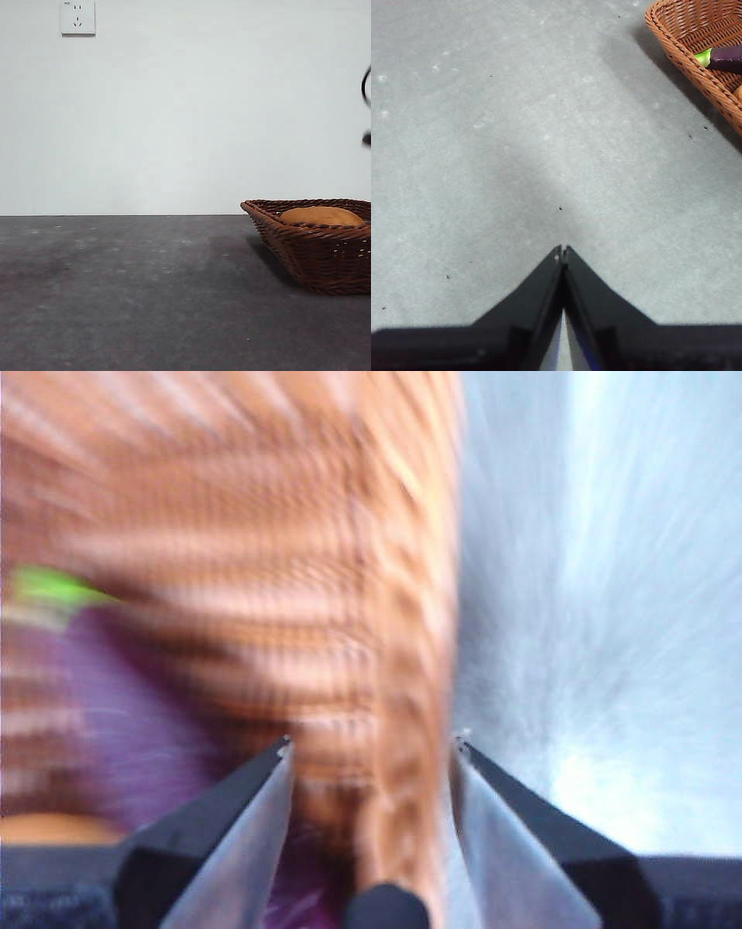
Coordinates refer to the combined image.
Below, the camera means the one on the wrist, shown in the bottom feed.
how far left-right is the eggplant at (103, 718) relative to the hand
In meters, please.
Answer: 0.084 m left, roughly.
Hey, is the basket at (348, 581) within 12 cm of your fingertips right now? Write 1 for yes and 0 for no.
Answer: 1
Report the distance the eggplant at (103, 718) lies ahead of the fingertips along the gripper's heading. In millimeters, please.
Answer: Something like 25 mm.
